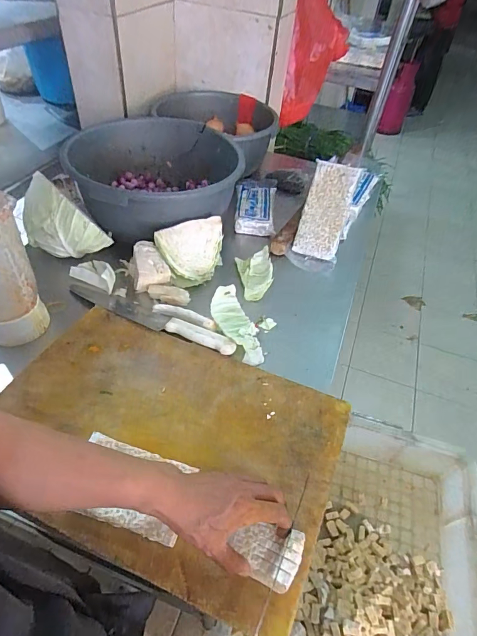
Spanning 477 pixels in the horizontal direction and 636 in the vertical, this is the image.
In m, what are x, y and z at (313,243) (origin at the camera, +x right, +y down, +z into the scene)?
(0.166, -0.163, 0.863)

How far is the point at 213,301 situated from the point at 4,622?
1.864 ft

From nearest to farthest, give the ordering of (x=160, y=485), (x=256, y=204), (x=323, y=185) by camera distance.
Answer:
(x=160, y=485)
(x=323, y=185)
(x=256, y=204)

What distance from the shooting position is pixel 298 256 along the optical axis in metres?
0.87

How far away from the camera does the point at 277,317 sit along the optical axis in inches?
28.95

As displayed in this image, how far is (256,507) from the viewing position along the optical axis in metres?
0.39

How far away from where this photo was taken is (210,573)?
41.3 cm

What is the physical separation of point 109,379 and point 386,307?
1.68 meters

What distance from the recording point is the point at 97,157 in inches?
39.45

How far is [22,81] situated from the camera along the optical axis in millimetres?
1329

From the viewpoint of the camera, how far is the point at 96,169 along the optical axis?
3.364ft

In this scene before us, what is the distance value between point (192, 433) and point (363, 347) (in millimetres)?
1393

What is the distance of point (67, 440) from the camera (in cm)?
36.8

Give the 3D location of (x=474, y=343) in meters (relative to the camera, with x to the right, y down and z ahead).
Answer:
(1.139, 0.127, 1.863)

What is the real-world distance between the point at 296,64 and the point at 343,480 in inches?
48.45

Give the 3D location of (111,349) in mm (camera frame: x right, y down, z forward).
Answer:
(-207, 52, 624)

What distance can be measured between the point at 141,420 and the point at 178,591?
0.22 metres

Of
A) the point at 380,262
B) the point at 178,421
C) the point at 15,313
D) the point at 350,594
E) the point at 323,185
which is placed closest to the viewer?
the point at 178,421

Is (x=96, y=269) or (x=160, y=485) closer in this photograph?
(x=160, y=485)

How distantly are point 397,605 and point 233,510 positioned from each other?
0.55 m

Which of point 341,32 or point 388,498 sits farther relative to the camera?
point 341,32

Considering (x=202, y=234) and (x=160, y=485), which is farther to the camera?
(x=202, y=234)

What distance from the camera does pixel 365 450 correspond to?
3.054ft
